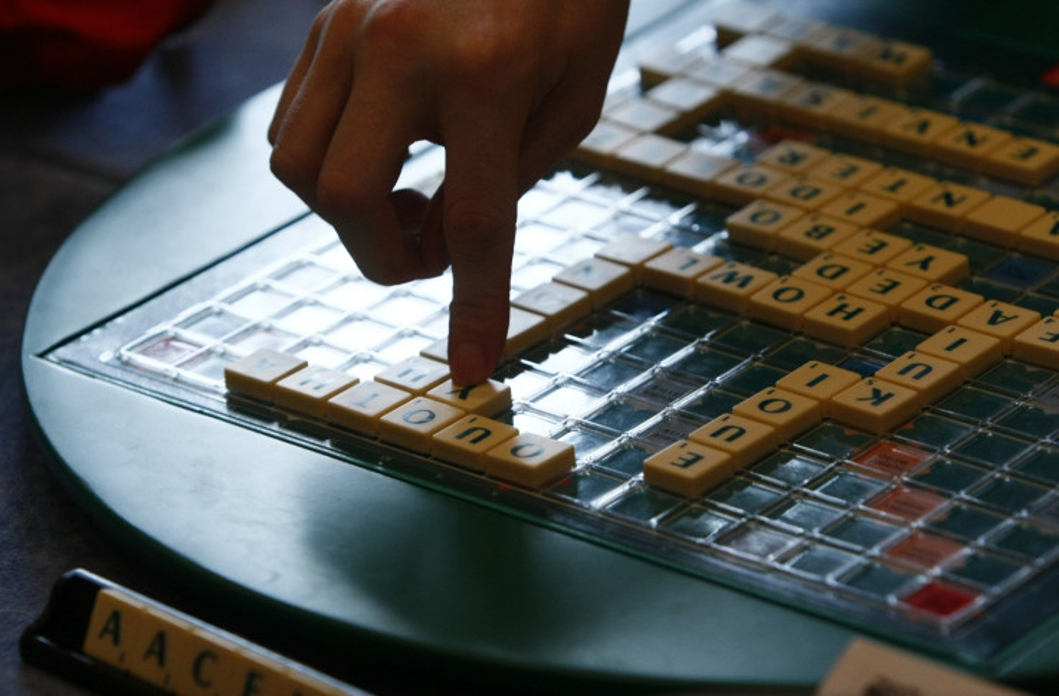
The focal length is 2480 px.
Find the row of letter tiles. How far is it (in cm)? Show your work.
Position in the image: (409, 413)
Opposite edges: (228, 367), (573, 459)
Size in the image = √((573 - 228)² + (459 - 367)²) = 357 px
Real size ≈ 9.3 cm
Depth = focal length · real size / size in the image = 2480 · 9.3 / 357 = 64.6 cm
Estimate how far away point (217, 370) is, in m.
0.68
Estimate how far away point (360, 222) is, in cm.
62.9
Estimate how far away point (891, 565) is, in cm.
57.6
